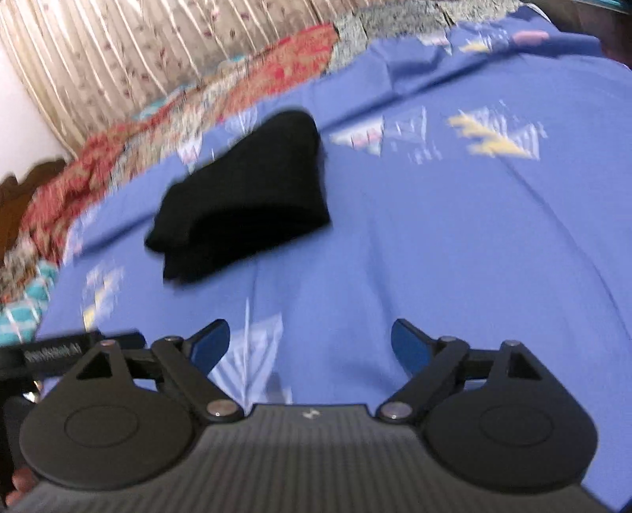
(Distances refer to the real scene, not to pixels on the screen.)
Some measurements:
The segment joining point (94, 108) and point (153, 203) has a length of 116.4 cm.
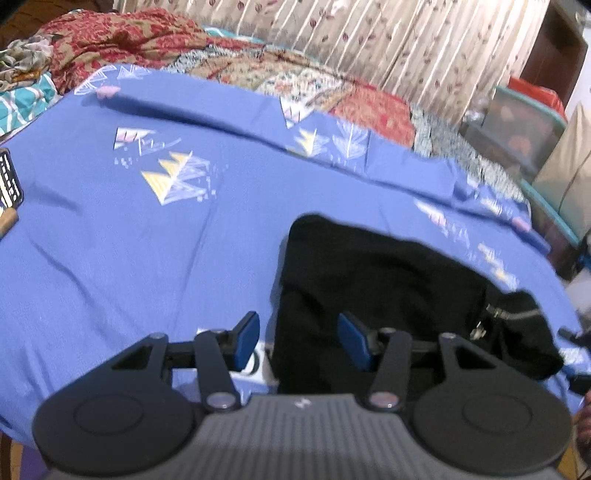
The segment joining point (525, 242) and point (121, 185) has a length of 101.8 cm.
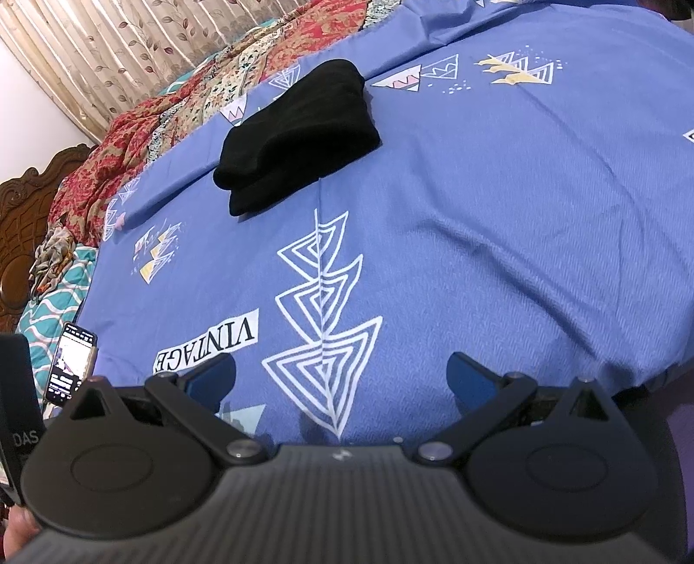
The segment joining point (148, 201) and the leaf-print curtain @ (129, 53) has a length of 103.8 cm.
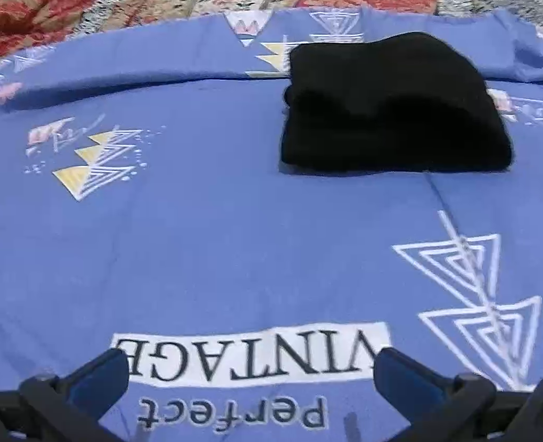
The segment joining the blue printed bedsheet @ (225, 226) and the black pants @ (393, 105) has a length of 17.0 cm.
